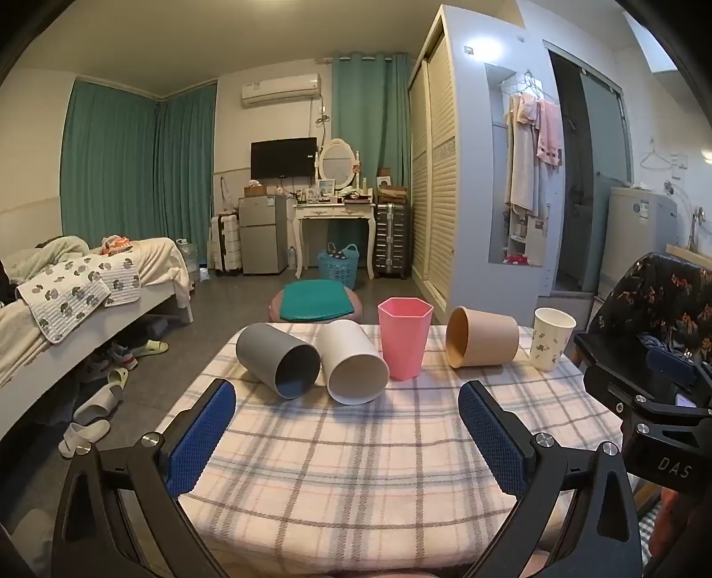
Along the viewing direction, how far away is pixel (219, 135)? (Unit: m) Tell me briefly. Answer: Close to 2.56 m.
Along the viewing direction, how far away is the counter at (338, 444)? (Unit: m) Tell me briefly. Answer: Close to 0.25 m.
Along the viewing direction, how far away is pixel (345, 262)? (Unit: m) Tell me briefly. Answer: Close to 2.08 m.
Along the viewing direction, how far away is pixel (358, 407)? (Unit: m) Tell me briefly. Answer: Close to 0.30 m.
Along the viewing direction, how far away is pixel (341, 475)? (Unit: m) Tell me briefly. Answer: Close to 0.21 m.
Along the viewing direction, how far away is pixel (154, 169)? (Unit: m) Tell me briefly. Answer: Close to 2.66 m.
